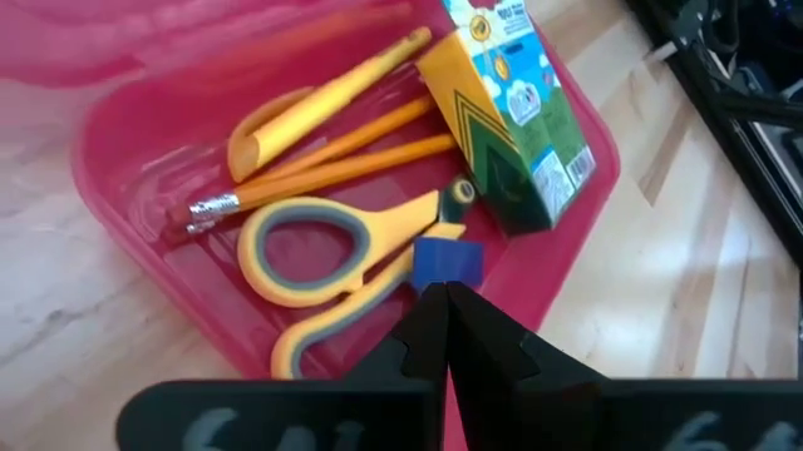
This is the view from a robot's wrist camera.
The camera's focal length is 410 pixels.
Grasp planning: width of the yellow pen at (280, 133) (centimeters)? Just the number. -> 1.2
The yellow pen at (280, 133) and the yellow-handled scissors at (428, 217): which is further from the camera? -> yellow-handled scissors
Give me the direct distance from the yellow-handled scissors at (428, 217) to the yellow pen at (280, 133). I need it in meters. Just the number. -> 0.069
